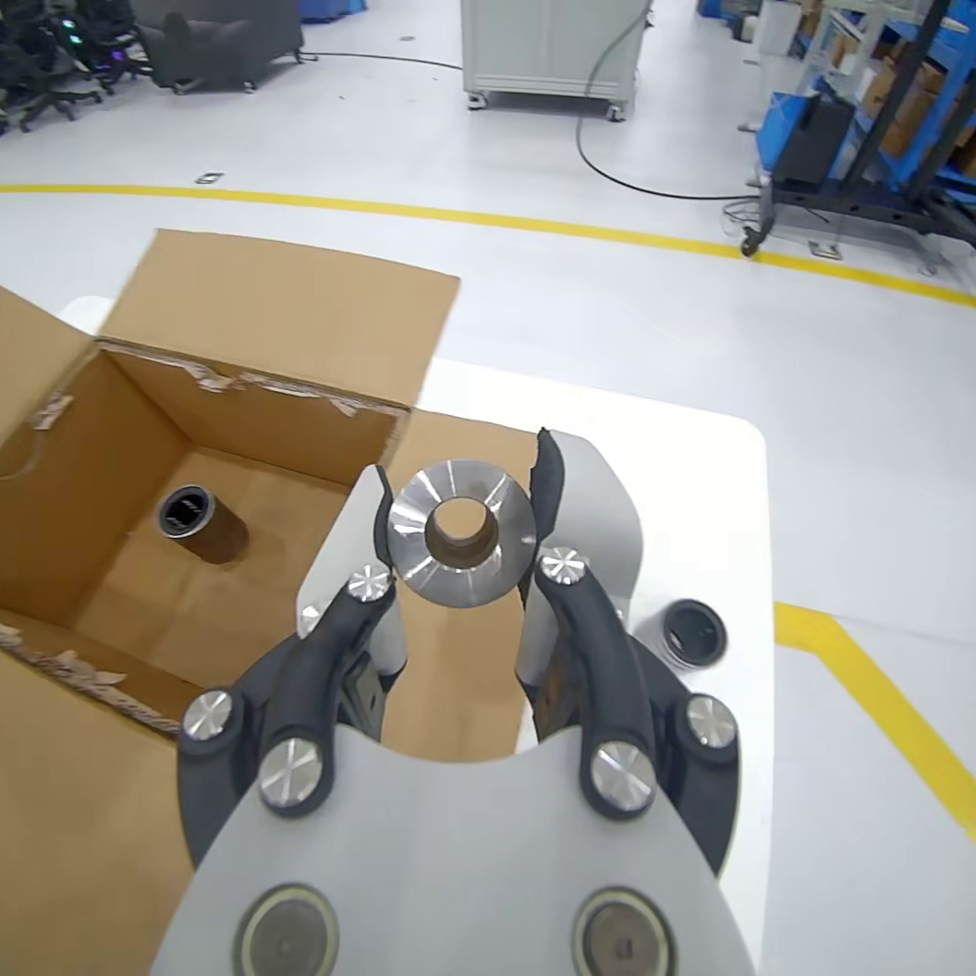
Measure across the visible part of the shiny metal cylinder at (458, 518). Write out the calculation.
Actual size ≈ 3.6 cm
Endpoints: (449, 460), (473, 607)
Apparent size = sqrt((473 - 449)^2 + (607 - 460)^2) = 149 px
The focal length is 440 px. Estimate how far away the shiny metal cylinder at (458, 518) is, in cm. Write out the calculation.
Depth = focal length * actual size / apparent size = 440 * 3.6 / 149 = 10.6 cm
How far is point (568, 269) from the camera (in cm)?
167.4
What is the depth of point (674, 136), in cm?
230.7
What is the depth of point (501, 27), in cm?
226.3
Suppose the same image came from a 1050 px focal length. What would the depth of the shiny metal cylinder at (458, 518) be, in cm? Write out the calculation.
Depth = focal length * actual size / apparent size = 1050 * 3.6 / 149 = 25.4 cm
